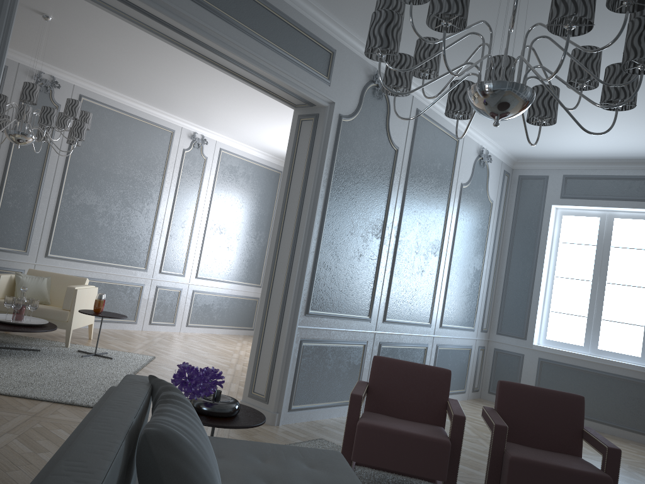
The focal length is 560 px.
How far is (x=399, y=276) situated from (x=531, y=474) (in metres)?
2.39

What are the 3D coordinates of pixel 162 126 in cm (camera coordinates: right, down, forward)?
(-201, -133, 704)

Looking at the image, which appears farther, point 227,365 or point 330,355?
point 227,365

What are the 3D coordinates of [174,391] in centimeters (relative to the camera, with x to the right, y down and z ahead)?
(-35, 38, 133)

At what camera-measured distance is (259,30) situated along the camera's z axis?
3325mm

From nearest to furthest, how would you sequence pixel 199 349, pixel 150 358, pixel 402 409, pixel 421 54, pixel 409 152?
1. pixel 421 54
2. pixel 402 409
3. pixel 409 152
4. pixel 150 358
5. pixel 199 349

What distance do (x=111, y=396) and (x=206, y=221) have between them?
664 cm

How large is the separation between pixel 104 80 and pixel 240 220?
2.82m

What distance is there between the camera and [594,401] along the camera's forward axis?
558 centimetres

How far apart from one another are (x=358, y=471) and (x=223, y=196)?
5.44 meters

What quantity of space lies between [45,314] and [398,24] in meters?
4.46

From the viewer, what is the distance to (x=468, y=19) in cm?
348

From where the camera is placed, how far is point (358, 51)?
4.07 m

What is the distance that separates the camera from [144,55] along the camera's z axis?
200 inches

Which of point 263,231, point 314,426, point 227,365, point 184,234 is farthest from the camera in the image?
point 263,231

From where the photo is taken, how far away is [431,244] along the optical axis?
5.15 metres

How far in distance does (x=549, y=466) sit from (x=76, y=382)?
3.07m

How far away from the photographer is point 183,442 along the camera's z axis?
105cm

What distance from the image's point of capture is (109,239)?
6.62 meters

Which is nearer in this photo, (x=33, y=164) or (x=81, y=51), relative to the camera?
(x=81, y=51)

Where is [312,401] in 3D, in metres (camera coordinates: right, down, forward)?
(-0.07, 1.21, 3.98)

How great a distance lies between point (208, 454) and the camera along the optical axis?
117cm

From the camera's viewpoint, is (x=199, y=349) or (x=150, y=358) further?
(x=199, y=349)
